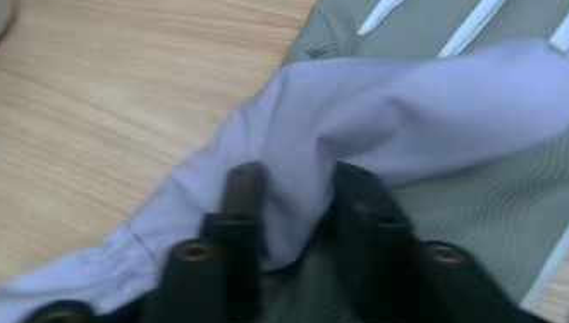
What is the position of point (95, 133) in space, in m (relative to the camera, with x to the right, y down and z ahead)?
(-0.077, -0.012, 0.147)

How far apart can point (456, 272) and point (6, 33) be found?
21.8 centimetres

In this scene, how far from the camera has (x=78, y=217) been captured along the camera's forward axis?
0.130 m

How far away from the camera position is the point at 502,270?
94 millimetres

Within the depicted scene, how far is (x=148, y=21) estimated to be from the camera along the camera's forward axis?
0.176 m

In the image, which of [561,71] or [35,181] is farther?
[35,181]

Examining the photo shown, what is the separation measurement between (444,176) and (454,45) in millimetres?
57

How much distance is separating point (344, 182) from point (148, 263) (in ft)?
0.190

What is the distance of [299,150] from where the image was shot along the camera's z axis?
0.334ft

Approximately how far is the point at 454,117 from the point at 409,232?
4.1 centimetres

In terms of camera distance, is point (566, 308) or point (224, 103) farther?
point (224, 103)

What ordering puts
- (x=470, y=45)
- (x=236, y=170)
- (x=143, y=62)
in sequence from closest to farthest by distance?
(x=236, y=170), (x=470, y=45), (x=143, y=62)

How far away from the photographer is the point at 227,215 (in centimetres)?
7.4

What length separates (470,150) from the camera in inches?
3.98

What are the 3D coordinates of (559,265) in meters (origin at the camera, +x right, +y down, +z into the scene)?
(0.073, 0.028, 0.103)

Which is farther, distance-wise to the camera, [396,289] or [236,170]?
[236,170]

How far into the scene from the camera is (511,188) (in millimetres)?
103

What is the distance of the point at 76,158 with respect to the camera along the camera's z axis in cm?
14.1

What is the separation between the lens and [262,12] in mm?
174

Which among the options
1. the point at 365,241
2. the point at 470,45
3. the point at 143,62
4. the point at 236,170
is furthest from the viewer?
the point at 143,62

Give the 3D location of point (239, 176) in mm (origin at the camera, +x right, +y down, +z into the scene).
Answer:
(-11, 4, 93)

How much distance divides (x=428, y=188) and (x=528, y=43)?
0.049 meters

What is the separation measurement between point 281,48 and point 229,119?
0.052 metres
